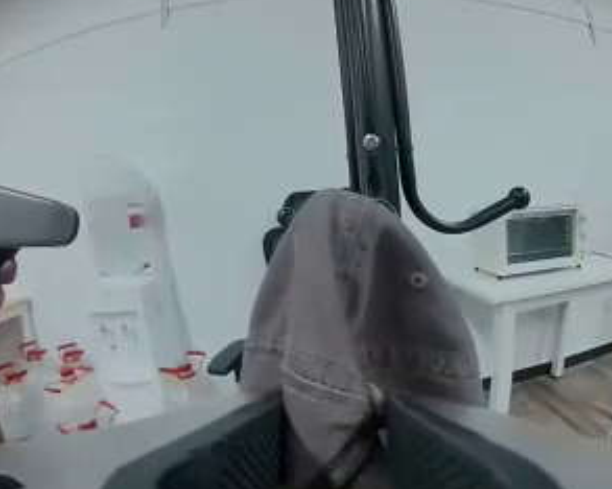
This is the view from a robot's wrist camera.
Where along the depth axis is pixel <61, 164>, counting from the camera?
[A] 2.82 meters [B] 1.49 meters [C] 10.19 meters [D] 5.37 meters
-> B
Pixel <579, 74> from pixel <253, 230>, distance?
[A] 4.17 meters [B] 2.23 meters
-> B
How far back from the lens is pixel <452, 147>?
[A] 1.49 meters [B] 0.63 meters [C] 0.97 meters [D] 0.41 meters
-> A
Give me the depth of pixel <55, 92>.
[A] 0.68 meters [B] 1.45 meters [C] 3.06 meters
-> B
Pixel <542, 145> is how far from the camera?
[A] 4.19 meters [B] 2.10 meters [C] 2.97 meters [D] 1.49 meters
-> D
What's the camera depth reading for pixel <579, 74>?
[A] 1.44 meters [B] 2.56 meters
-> A
